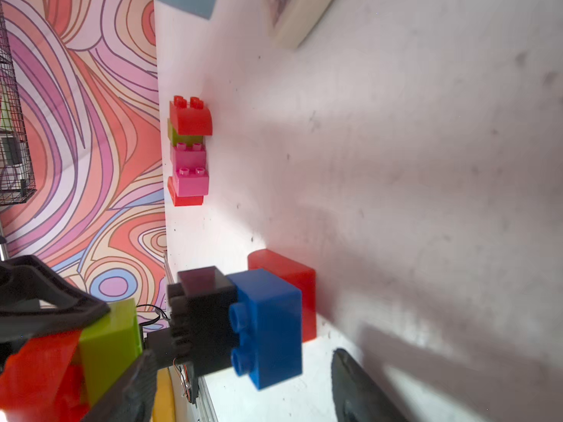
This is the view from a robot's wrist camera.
Which has the larger depth value, pixel x=386, y=355 or the brick column at x=188, y=154? The brick column at x=188, y=154
Check which of pixel x=269, y=242 and pixel x=2, y=141 is farther from the camera. Pixel x=2, y=141
Is pixel x=22, y=381 located more distant from the camera compared to pixel x=157, y=421? Reply YES or NO. NO
Out of pixel x=410, y=219 and pixel x=131, y=189, which one is the farther away? Pixel x=131, y=189
How distant is pixel x=386, y=355 from pixel x=2, y=141? 622 millimeters
